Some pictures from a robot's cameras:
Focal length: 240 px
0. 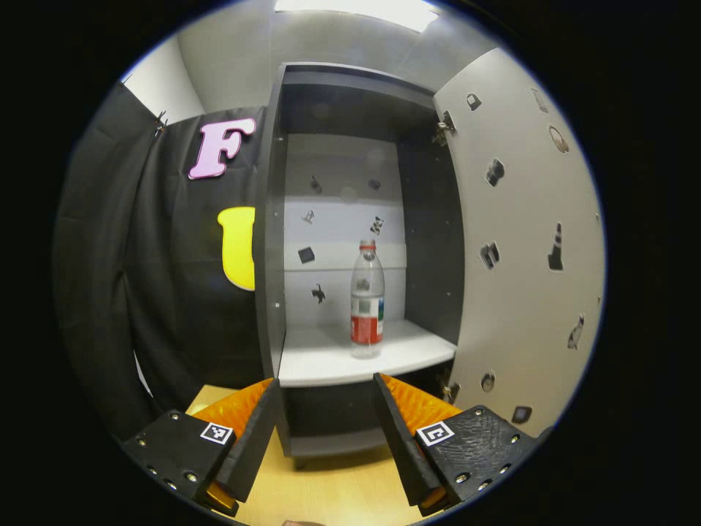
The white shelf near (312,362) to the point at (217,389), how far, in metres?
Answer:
0.618 metres
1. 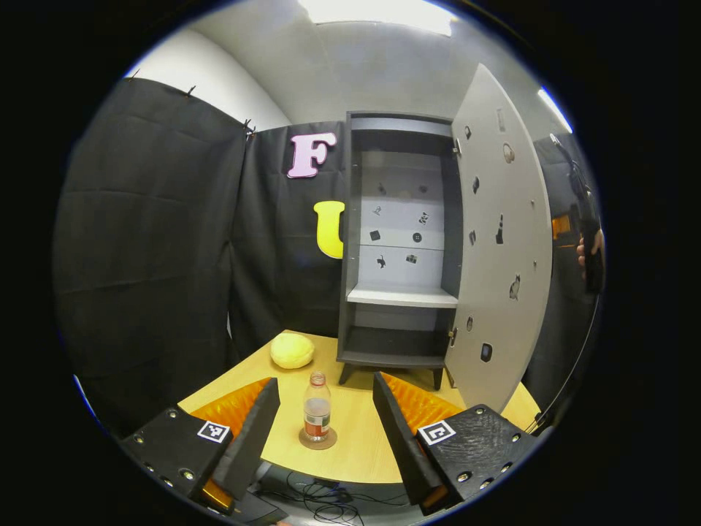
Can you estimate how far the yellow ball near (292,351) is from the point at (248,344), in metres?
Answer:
0.618 metres
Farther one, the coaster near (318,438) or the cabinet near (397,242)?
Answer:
the cabinet
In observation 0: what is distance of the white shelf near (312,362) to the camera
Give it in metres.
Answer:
0.349 metres
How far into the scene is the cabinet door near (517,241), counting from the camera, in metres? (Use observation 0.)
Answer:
0.261 metres
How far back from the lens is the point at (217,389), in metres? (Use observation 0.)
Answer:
0.634 metres
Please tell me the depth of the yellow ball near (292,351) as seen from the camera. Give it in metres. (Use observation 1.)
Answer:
0.698 metres
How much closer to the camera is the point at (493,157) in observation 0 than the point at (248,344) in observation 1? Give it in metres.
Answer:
0.871 metres
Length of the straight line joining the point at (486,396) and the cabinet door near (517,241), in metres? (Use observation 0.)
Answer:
0.284 metres
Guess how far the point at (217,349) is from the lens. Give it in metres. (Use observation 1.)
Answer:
1.095 metres
